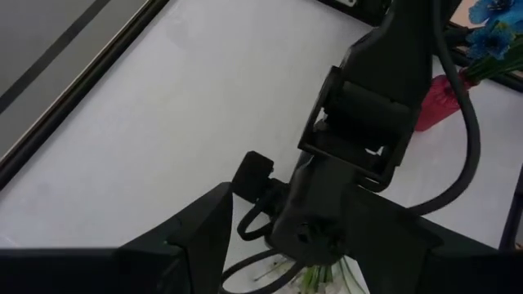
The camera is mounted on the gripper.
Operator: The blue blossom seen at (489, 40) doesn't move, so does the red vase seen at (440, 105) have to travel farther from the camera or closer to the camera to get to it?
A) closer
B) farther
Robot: A
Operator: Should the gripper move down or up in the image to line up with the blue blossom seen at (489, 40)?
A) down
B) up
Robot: B
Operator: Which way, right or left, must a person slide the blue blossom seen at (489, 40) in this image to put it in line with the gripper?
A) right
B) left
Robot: B
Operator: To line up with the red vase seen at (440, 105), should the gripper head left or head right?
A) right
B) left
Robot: A
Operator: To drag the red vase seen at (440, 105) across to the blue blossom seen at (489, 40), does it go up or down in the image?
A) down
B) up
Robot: B
